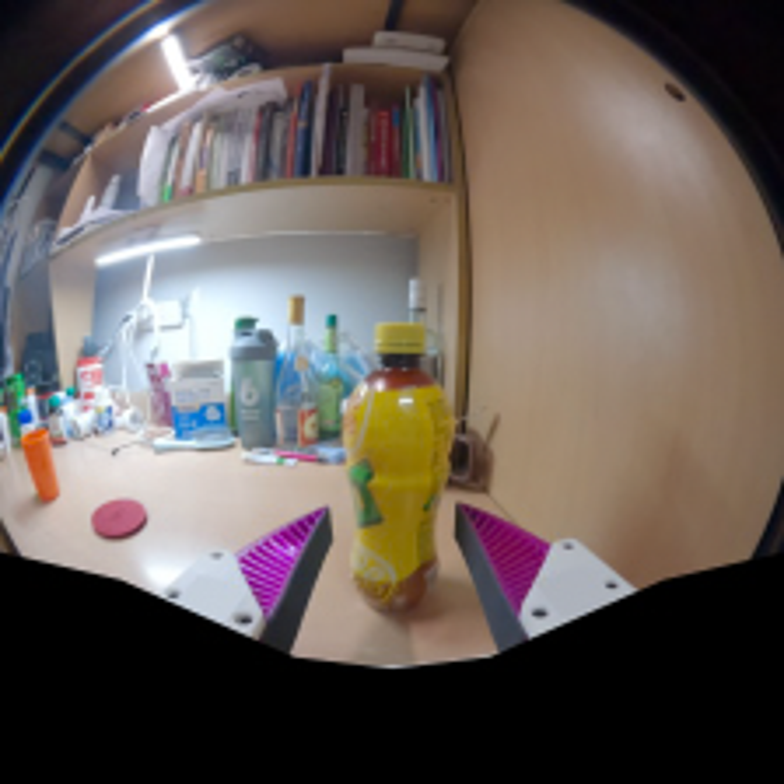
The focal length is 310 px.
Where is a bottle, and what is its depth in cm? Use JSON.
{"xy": [397, 477], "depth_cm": 16.5}
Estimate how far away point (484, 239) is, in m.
0.398
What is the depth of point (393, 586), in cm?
17.8
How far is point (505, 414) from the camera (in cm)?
36.8
